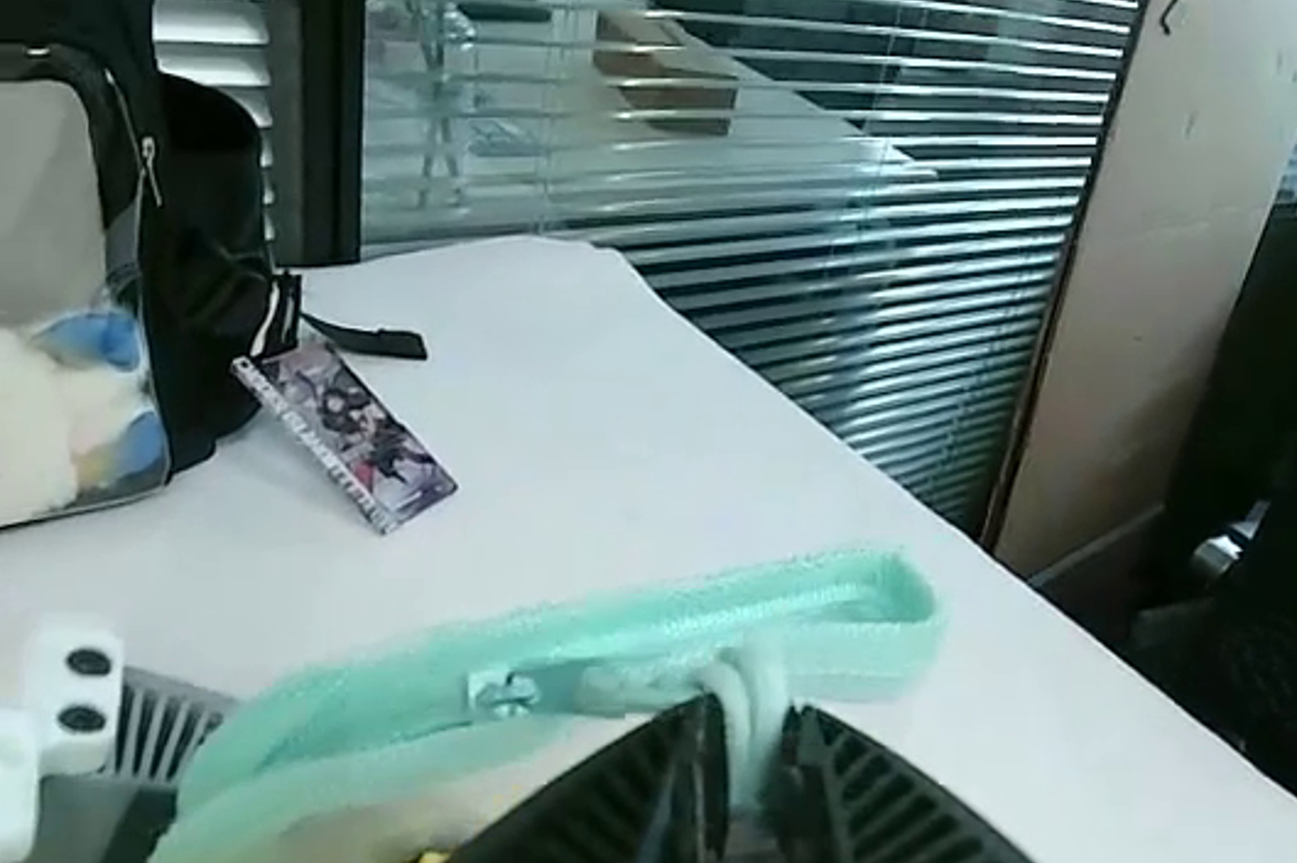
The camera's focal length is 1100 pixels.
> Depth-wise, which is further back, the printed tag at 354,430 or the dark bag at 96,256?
the printed tag
